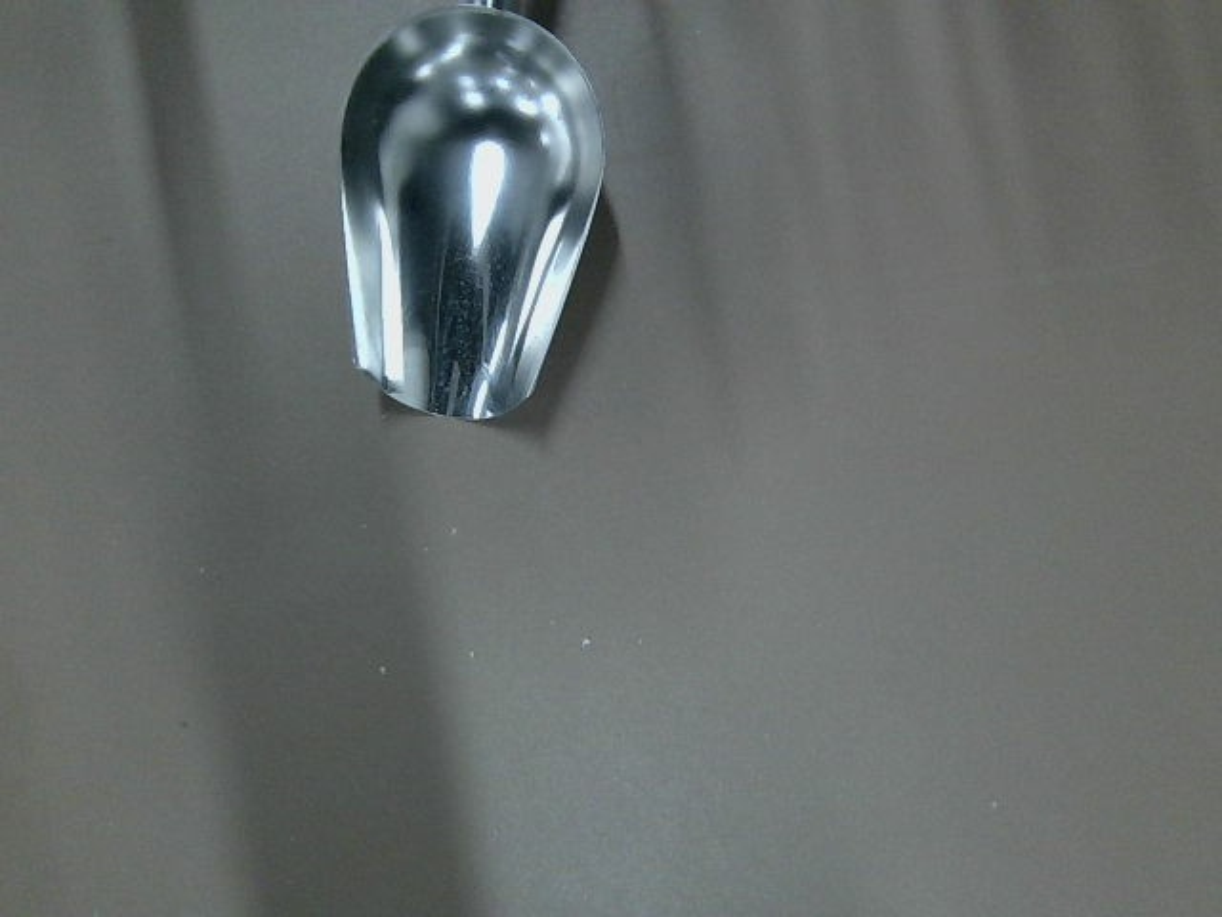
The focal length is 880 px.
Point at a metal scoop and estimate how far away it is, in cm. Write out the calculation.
Location: (472, 128)
Opposite edges: (344, 210), (592, 210)
Size in the image = 592 − 344 = 248 px
Real size ≈ 9.2 cm
Depth = focal length × real size ÷ size in the image = 880 × 9.2 ÷ 248 = 32.6 cm
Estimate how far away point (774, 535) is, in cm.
35.7
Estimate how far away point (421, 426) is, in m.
0.35
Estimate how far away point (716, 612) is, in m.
0.35
